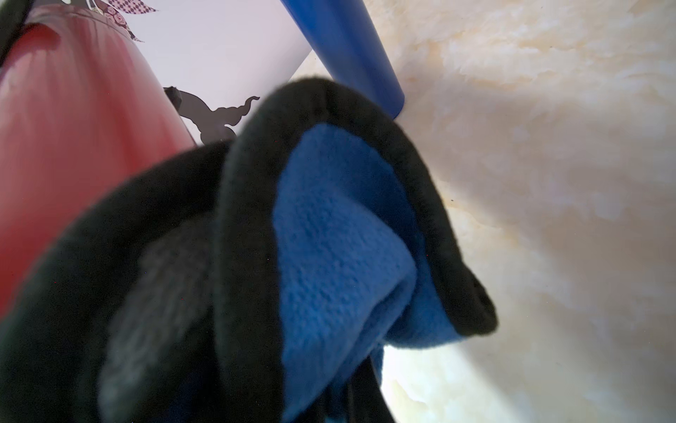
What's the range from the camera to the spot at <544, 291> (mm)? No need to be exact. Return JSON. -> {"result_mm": 181}
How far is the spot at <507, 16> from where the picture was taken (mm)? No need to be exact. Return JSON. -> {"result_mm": 342}
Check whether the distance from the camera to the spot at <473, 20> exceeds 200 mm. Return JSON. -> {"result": true}
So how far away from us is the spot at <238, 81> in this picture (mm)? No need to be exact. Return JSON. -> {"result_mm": 553}
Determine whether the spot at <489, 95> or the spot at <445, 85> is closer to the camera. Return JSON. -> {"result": "spot at <489, 95>"}
